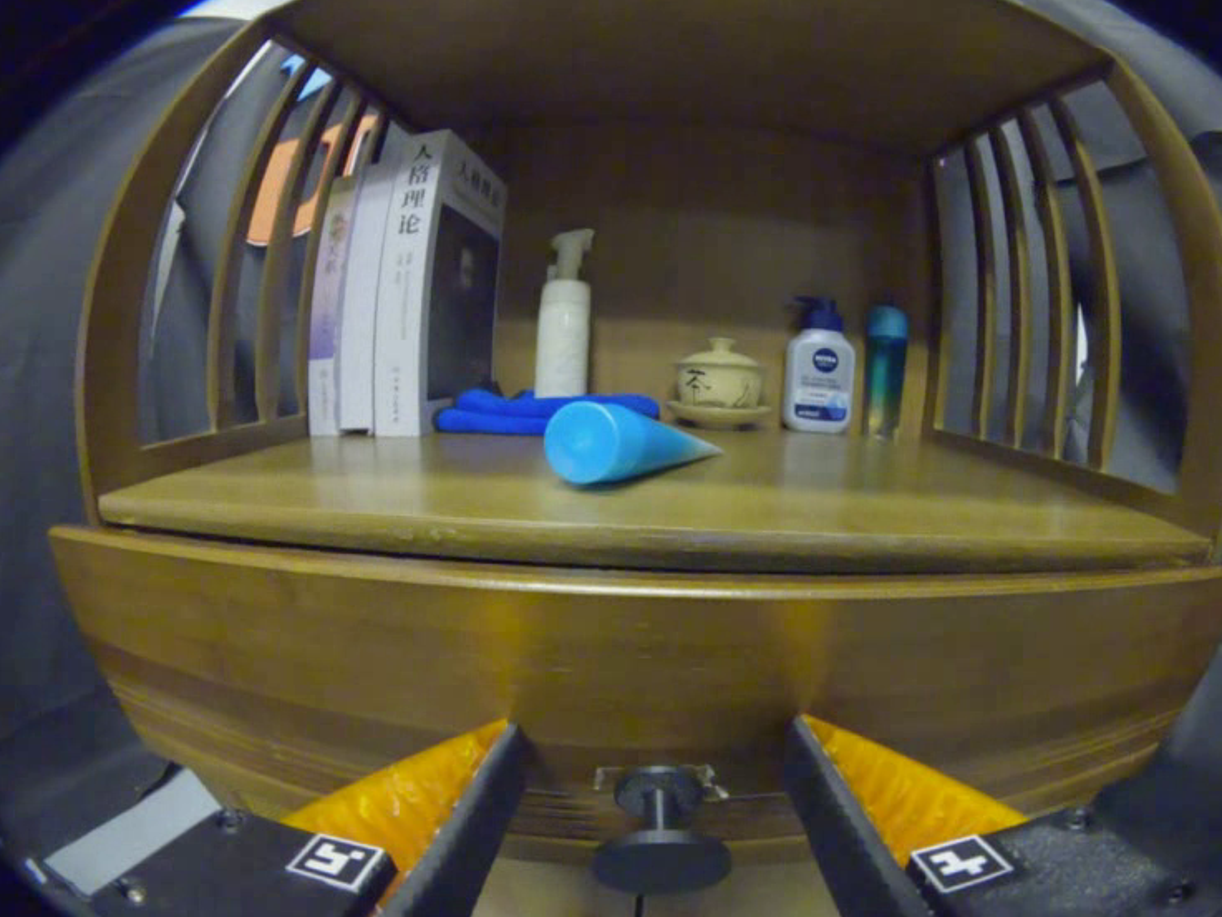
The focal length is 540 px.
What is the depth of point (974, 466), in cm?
30.2
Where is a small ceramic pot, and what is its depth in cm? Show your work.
Location: (713, 377)
Endpoints: (677, 373), (761, 373)
Span in the image = 761 - 677 = 84 px
Actual span ≈ 6.5 cm
Distance = focal length × actual span / span in the image = 540 × 6.5 / 84 = 41.8 cm
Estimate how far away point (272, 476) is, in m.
0.188
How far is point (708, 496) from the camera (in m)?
0.180
